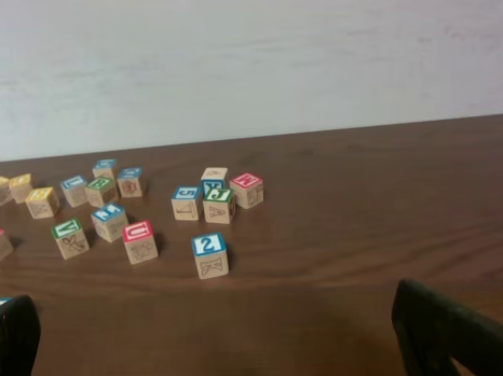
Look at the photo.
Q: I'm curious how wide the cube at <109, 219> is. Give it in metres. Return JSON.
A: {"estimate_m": 0.039}
